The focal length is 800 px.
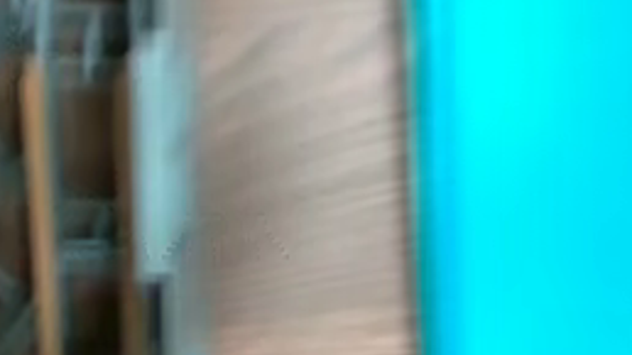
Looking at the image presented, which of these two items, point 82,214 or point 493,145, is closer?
point 82,214

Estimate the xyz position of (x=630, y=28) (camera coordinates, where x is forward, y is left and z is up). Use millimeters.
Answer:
(331, -128, 61)

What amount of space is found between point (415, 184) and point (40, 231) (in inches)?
5.89

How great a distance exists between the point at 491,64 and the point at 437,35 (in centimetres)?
2.6

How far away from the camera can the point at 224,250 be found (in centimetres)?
32.7

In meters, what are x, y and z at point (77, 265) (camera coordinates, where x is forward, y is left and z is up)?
(0.305, 0.093, -0.034)

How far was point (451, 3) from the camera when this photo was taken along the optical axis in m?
0.322

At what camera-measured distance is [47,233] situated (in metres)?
0.299

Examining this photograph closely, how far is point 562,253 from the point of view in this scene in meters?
0.340

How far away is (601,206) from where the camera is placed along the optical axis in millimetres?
340

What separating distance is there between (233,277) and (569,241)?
143mm

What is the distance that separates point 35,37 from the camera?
29.3cm

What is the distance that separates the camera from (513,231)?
0.337m

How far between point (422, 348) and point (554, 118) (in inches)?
4.39

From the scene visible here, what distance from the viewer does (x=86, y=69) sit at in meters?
0.297

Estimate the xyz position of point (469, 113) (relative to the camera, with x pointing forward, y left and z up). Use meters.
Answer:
(0.328, -0.062, 0.025)

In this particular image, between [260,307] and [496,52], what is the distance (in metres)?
0.142

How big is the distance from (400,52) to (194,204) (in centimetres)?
10.3

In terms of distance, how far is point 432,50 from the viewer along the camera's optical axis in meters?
0.321
